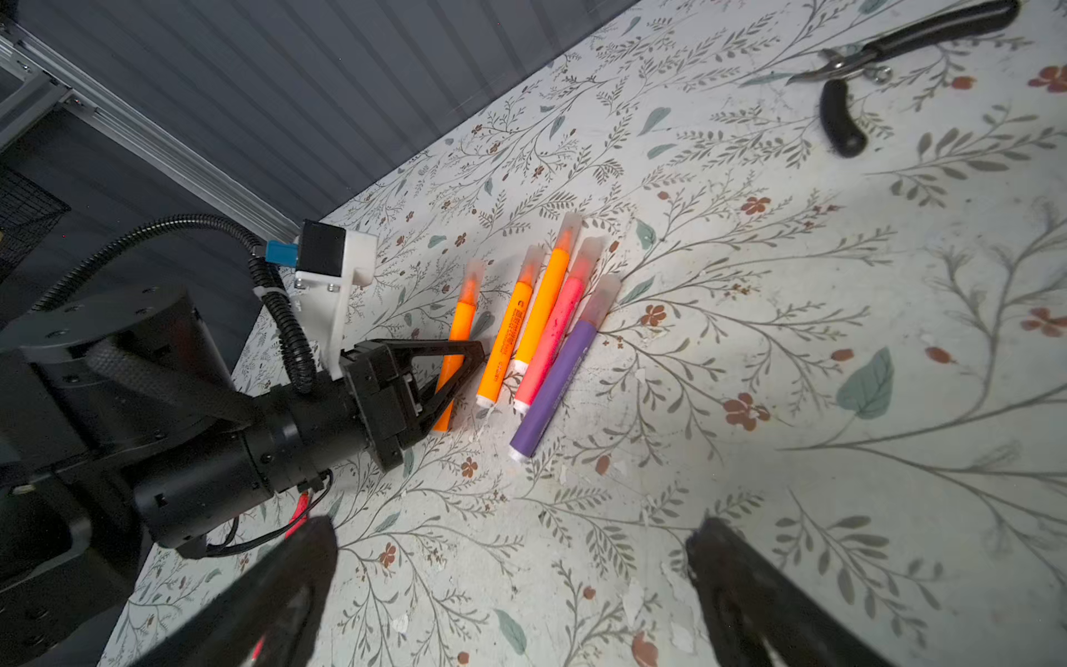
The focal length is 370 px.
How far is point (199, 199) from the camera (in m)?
0.715
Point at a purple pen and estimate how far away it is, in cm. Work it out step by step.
Position in the image: (576, 346)
Edge pixels: (516, 459), (613, 274)
Span in pixels = sqrt((613 - 516)^2 + (459 - 274)^2) = 209 px
Actual span: about 13.4 cm
Depth = focal length * actual span / span in pixels = 370 * 13.4 / 209 = 23.7 cm
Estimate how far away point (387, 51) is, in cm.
53.0
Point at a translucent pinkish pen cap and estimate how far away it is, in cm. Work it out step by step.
Position in the image: (598, 304)
Edge pixels: (589, 322), (616, 273)
Span in pixels = sqrt((616 - 589)^2 + (322 - 273)^2) = 56 px
Actual span: about 3.9 cm
Depth = focal length * actual span / span in pixels = 370 * 3.9 / 56 = 25.8 cm
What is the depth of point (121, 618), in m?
0.470
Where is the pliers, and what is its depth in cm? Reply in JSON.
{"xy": [846, 133], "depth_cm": 21.2}
